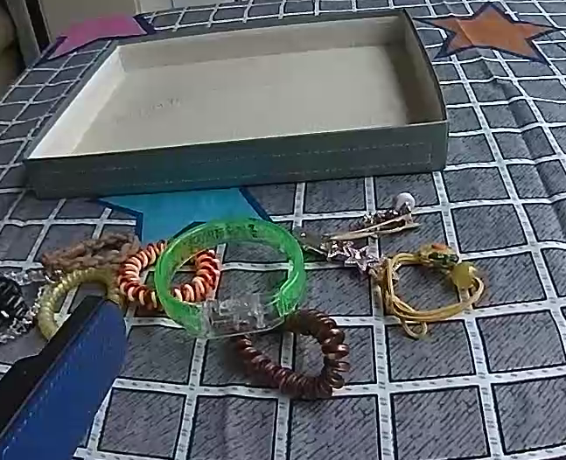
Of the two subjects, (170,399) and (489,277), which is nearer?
(170,399)

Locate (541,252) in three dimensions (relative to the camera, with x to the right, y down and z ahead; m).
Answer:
(0.135, 0.015, 0.262)

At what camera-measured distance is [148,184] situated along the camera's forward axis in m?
0.350

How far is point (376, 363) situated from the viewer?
23.4 cm

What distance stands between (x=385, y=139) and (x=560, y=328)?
152 mm

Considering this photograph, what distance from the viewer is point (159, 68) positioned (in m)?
0.509

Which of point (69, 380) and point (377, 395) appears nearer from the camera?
point (69, 380)

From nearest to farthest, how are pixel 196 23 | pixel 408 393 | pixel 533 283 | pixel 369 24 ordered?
1. pixel 408 393
2. pixel 533 283
3. pixel 369 24
4. pixel 196 23

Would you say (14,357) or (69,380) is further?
(14,357)

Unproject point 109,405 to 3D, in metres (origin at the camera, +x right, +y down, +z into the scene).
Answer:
(-0.082, 0.084, 0.237)

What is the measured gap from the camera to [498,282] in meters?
0.255

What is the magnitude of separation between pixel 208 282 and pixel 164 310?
2.9 cm

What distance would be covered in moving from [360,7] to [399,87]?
209mm

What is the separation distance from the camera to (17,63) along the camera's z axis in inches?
50.16

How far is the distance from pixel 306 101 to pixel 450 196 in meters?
0.157

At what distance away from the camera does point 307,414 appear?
0.221m

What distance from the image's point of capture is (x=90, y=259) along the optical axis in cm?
29.3

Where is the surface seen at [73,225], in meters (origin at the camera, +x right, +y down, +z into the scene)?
(-0.140, 0.000, 0.342)

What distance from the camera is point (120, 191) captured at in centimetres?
35.6

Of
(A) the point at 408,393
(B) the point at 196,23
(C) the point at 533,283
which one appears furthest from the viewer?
(B) the point at 196,23

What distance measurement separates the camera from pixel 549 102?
367 millimetres

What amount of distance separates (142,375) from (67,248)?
0.105 m

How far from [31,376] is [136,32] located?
0.604 metres
